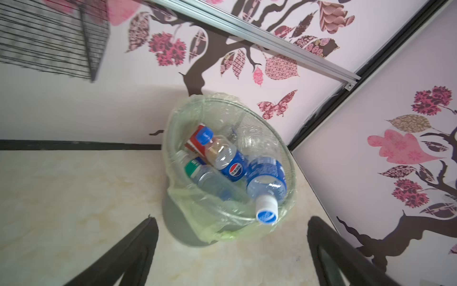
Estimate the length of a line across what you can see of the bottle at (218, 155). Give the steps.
Real size: about 5.2 cm
Edge pixels: (212, 164), (230, 142)
Apparent size = sqrt((230 - 212)^2 + (164 - 142)^2) = 28 px
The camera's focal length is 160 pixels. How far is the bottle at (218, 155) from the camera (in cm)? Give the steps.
Depth = focal length * real size / apparent size = 160 * 5.2 / 28 = 29.7 cm
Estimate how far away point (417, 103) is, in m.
0.54
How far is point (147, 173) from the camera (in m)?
0.48
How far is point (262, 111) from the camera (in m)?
0.68
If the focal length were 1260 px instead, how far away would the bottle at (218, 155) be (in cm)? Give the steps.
Depth = focal length * real size / apparent size = 1260 * 5.2 / 28 = 234.0 cm
